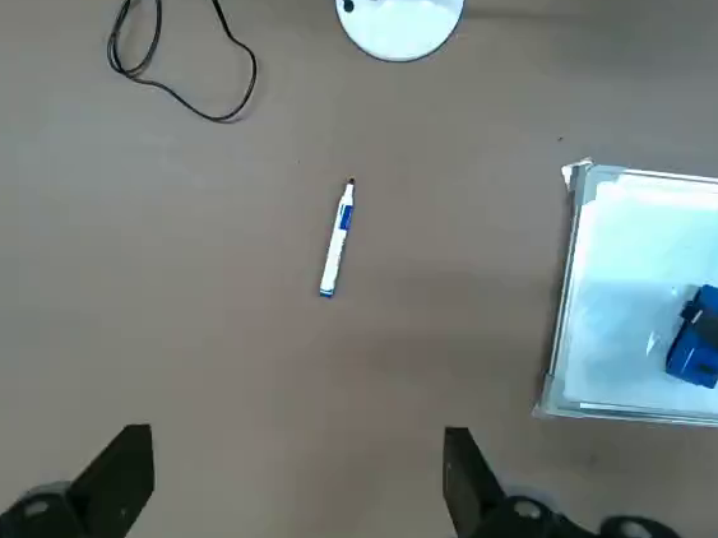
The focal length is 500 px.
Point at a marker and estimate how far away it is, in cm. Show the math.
Pixel: (346, 203)
Edge pixels: (324, 296), (352, 178)
Size in the image = √((352 - 324)² + (296 - 178)²) = 121 px
Physical size ≈ 13.6 cm
Distance = focal length · physical size / size in the image = 500 · 13.6 / 121 = 56.2 cm
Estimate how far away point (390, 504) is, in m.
0.60
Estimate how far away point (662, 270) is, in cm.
57.2
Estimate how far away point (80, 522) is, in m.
0.10
